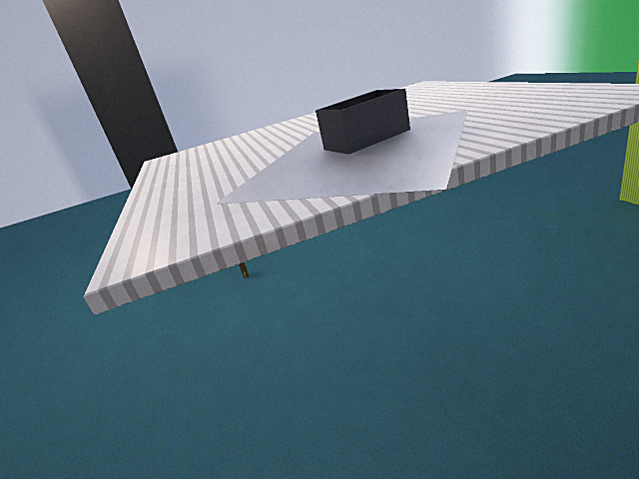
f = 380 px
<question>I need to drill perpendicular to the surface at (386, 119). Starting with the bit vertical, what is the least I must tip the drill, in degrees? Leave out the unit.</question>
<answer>90</answer>
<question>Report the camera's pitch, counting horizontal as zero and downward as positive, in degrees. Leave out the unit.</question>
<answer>26</answer>
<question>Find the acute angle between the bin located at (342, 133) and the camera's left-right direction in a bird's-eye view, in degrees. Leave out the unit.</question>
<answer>32</answer>
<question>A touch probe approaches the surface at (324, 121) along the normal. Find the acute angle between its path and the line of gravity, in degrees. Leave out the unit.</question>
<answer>90</answer>
